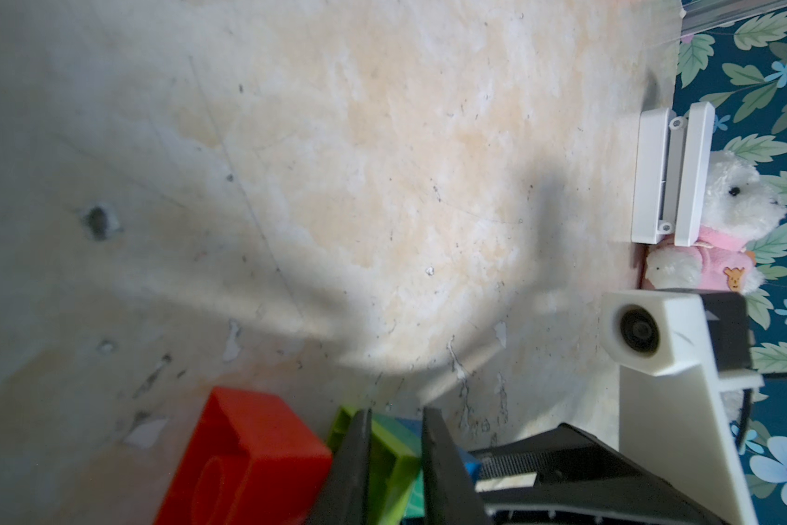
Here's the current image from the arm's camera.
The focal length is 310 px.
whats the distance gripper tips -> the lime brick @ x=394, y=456 About 0.5 inches.
